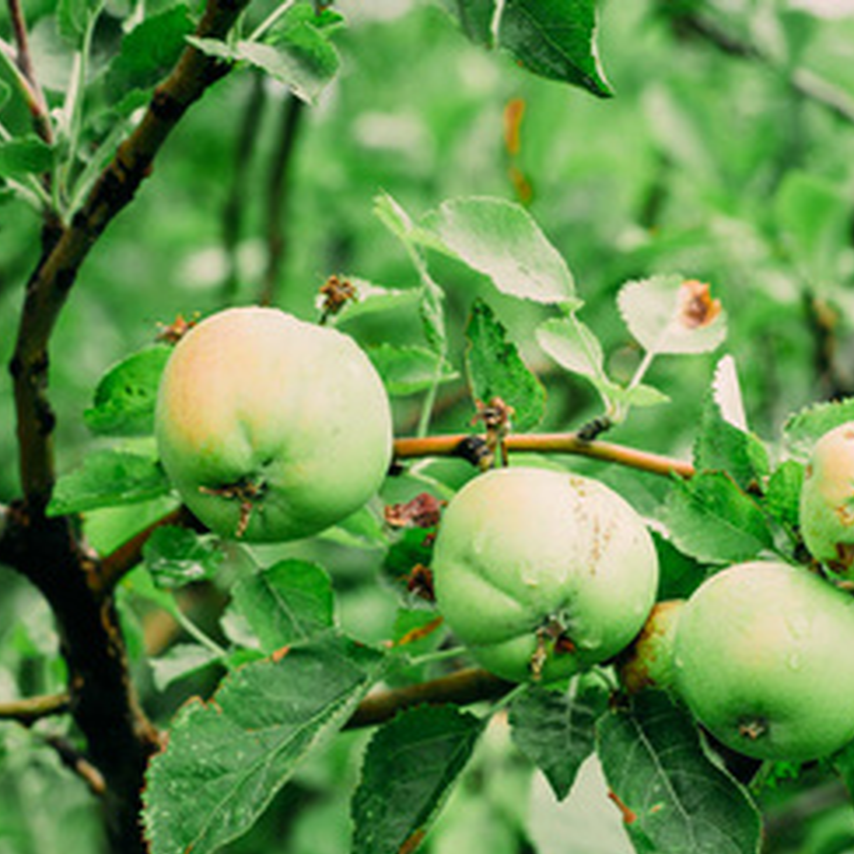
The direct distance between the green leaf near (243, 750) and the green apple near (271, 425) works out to 89 mm.
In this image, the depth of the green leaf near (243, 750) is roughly 593 mm.
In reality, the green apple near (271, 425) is 64 mm wide.
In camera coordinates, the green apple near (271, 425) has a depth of 573 mm.
